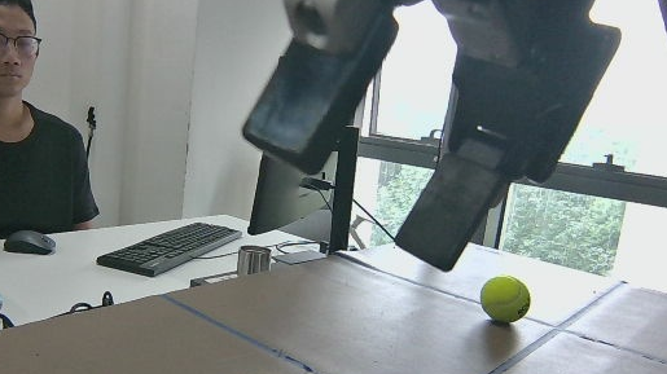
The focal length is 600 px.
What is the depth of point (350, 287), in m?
0.954
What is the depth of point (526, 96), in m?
0.249
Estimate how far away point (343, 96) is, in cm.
22.6
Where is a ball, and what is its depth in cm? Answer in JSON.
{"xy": [504, 297], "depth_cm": 84.3}
